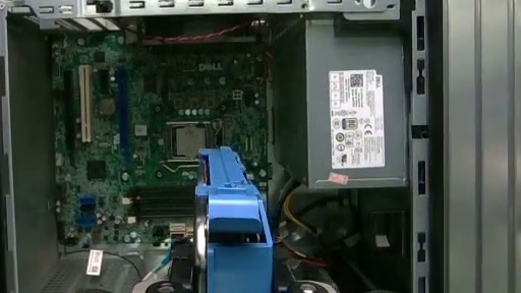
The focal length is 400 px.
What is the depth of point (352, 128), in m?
0.32
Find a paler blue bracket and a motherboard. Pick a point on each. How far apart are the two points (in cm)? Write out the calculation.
Paler blue bracket: pixel (238, 240), depth: about 13.0 cm
Motherboard: pixel (138, 106), depth: about 45.9 cm
Difference in the image plane: about 9.4 cm
Depth difference = 45.9 - 13.0 = 32.9 cm
Straight-line distance = sqrt(difference in the image plane^2 + depth difference^2) = sqrt(9.4^2 + 32.9^2) = 34.2 cm
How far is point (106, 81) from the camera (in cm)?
45.5
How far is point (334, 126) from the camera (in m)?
0.32
